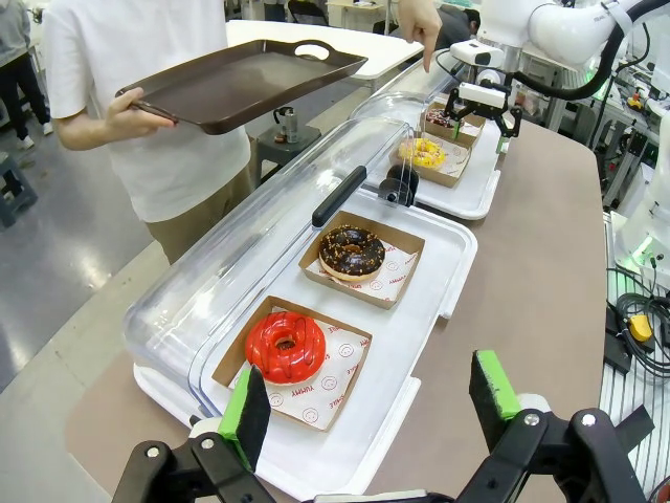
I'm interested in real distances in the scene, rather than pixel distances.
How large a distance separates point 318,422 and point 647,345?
713 mm

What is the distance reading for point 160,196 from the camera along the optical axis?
723mm

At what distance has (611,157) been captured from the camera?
2.079 meters

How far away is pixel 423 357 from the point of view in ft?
1.486

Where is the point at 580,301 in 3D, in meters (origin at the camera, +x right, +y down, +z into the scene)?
(0.392, 0.070, 0.515)

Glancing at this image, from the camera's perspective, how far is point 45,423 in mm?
1072

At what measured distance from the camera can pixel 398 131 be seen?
448 millimetres

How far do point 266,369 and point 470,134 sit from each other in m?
0.657

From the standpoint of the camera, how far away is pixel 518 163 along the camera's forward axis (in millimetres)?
764

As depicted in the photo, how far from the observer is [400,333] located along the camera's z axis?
0.469 meters

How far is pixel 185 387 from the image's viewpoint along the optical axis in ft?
0.856

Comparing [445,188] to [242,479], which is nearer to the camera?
[242,479]

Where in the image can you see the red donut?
(285, 347)

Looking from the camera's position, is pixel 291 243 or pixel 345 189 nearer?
pixel 291 243

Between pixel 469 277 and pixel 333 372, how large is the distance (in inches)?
10.02

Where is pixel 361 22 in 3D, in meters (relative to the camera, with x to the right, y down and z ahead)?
(0.278, -2.369, 3.339)

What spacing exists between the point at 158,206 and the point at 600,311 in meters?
0.857

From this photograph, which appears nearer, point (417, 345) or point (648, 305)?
point (417, 345)
